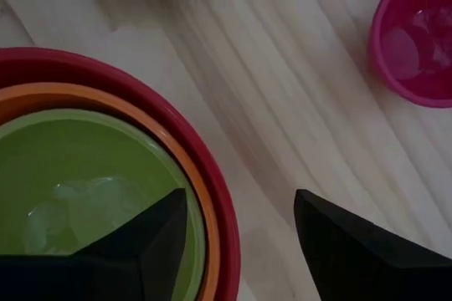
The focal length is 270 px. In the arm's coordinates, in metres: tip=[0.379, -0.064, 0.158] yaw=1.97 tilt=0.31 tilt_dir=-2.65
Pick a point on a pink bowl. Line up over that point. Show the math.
Pink bowl: at (424, 37)
Going straight down, the gripper lands at: (227, 161)
Offset right in the image ≈ 0.186 m
Offset up in the image ≈ 0.121 m
Image right, in the arm's axes = (cos(yaw), sin(yaw)) = (cos(1.97), sin(1.97)) = (-0.389, 0.921)
Image up, in the arm's axes = (-sin(yaw), cos(yaw)) = (-0.921, -0.389)
Move = offset right × image right + offset up × image up = 0.186 × (-0.389, 0.921) + 0.121 × (-0.921, -0.389) = (-0.184, 0.124) m
Goal = tip + move = (0.379, -0.064) + (-0.184, 0.124) = (0.195, 0.060) m
Distance to move = √((-0.184)² + 0.124²) = 0.222 m
Lined up before the move (within 0.02 m)? 0.222 ≥ 0.02, so no
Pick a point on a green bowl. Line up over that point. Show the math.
Green bowl: at (65, 171)
Going straight down, the gripper lands at: (227, 161)
Offset right in the image ≈ -0.137 m
Offset up in the image ≈ -0.004 m
Image right, in the arm's axes = (cos(yaw), sin(yaw)) = (cos(1.97), sin(1.97)) = (-0.389, 0.921)
Image up, in the arm's axes = (-sin(yaw), cos(yaw)) = (-0.921, -0.389)
Move = offset right × image right + offset up × image up = -0.137 × (-0.389, 0.921) + (-0.004) × (-0.921, -0.389) = (0.057, -0.125) m
Goal = tip + move = (0.379, -0.064) + (0.057, -0.125) = (0.436, -0.189) m
Distance to move = √(0.057² + (-0.125)²) = 0.137 m
Lined up before the move (within 0.02 m)? 0.137 ≥ 0.02, so no
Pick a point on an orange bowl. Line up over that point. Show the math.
Orange bowl: at (17, 100)
Going straight down, the gripper lands at: (227, 161)
Offset right in the image ≈ -0.143 m
Offset up in the image ≈ 0.049 m
Image right, in the arm's axes = (cos(yaw), sin(yaw)) = (cos(1.97), sin(1.97)) = (-0.389, 0.921)
Image up, in the arm's axes = (-sin(yaw), cos(yaw)) = (-0.921, -0.389)
Move = offset right × image right + offset up × image up = -0.143 × (-0.389, 0.921) + 0.049 × (-0.921, -0.389) = (0.010, -0.151) m
Goal = tip + move = (0.379, -0.064) + (0.010, -0.151) = (0.389, -0.215) m
Distance to move = √(0.010² + (-0.151)²) = 0.151 m
Lined up before the move (within 0.02 m)? 0.151 ≥ 0.02, so no
